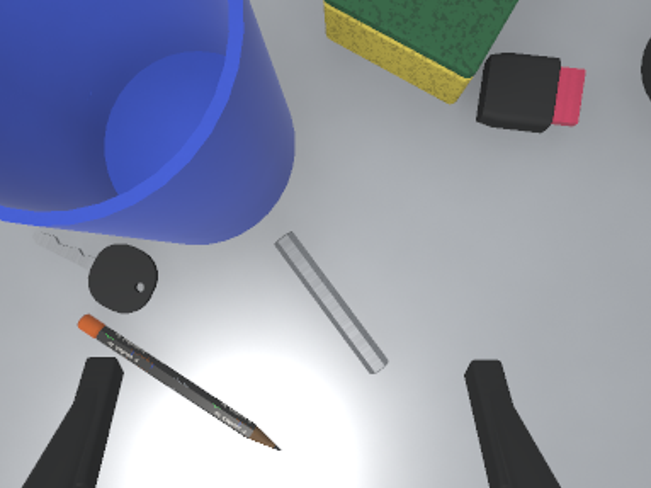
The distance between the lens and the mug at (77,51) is 18 centimetres.
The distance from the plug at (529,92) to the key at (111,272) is 18 centimetres.
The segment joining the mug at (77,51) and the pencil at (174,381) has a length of 13 centimetres.
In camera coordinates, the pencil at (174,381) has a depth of 21 centimetres.
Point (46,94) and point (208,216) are 7 centimetres apart.
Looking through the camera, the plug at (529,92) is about 20 centimetres away.
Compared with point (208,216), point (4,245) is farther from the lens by 7 centimetres.
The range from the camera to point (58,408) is 22 centimetres.
